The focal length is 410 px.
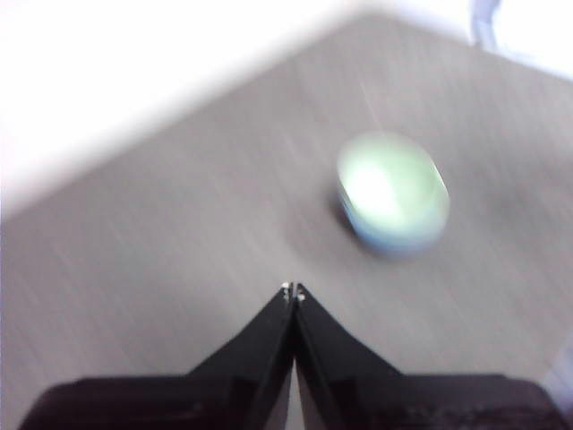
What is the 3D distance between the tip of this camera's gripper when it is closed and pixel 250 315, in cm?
44.8

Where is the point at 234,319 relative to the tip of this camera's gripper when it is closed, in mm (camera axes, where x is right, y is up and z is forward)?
(-81, -112, 430)

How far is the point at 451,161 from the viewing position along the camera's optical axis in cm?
74.3

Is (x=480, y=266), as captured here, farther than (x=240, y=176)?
No

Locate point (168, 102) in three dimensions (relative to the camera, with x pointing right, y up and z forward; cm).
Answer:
(-25.5, 23.2, 83.8)

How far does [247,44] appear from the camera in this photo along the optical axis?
91.2 cm

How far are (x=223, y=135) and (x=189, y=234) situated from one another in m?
0.270

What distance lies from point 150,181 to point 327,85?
1.499 ft

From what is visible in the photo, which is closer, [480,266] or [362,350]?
[362,350]

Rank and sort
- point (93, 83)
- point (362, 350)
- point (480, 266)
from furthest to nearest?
point (93, 83), point (480, 266), point (362, 350)

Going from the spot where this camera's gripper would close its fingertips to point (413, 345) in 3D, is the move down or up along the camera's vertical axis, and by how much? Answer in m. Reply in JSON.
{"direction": "down", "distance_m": 0.131}

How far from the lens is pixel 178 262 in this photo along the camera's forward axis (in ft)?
2.074

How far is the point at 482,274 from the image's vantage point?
57.0 cm

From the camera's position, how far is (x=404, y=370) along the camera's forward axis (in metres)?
0.486

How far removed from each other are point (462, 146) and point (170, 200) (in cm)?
55.0

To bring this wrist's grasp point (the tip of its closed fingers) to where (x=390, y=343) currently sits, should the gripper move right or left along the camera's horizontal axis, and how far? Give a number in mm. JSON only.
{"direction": "right", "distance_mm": 121}

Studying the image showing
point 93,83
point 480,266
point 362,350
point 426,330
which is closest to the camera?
point 362,350

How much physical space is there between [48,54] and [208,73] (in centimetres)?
31.5

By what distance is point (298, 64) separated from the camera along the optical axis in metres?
1.020

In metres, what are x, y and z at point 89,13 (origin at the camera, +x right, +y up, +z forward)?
(-0.324, 0.321, 0.649)

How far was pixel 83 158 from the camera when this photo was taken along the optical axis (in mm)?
766

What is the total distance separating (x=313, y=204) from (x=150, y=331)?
0.323m

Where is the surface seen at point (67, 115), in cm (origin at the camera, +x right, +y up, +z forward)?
(-38.7, 17.3, 70.3)

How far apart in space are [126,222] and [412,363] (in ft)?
1.662

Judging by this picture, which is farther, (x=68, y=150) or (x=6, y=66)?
(x=68, y=150)

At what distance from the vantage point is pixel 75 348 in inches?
21.27

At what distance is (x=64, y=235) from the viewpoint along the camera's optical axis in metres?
0.692
